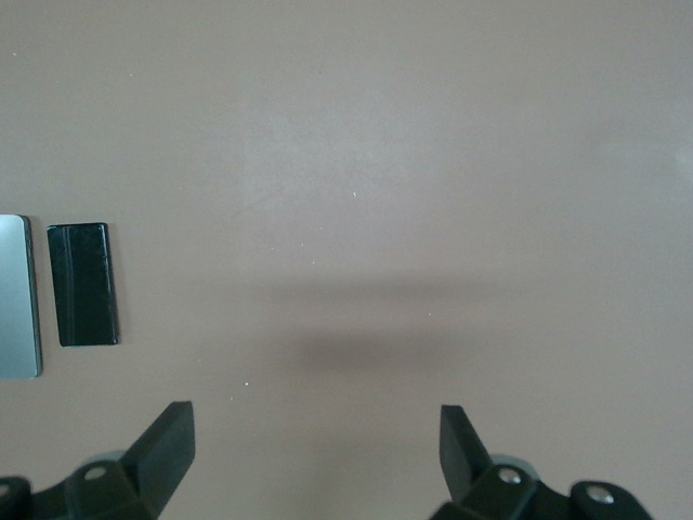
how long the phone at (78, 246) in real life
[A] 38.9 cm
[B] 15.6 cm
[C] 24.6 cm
[B] 15.6 cm
